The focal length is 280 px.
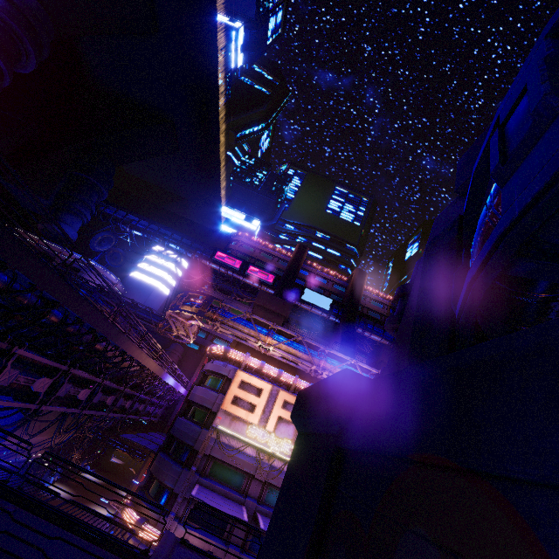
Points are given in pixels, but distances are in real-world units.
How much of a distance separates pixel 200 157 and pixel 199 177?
21.2ft

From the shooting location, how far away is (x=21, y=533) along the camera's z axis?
25.3 ft

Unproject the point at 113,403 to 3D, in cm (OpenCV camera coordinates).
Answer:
(-1510, 1129, 2536)

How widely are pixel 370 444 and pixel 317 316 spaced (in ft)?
202

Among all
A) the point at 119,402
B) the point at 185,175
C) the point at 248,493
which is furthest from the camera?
the point at 185,175

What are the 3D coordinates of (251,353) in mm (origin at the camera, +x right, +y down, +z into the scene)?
(-2995, 8033, 30422)

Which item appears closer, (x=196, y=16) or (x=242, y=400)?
(x=242, y=400)

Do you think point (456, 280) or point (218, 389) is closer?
point (456, 280)

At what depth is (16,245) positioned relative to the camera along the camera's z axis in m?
8.30

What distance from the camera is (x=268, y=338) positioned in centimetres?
2384

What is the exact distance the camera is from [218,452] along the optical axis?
23016 millimetres

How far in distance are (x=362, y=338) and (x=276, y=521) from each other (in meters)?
58.1

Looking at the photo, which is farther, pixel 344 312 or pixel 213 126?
pixel 213 126

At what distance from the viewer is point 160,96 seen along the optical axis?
5994 cm

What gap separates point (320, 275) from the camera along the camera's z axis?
229ft

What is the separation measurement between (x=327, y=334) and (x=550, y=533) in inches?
2479

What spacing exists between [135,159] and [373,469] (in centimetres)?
7901

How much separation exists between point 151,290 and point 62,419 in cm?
4090

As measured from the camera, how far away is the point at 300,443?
682cm

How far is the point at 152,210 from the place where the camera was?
75.7 meters

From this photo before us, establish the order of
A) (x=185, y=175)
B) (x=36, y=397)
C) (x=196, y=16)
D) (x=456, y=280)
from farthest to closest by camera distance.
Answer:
(x=185, y=175), (x=196, y=16), (x=36, y=397), (x=456, y=280)

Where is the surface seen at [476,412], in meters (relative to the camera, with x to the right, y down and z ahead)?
(1.59, 1.08, 2.26)

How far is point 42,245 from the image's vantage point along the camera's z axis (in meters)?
49.5
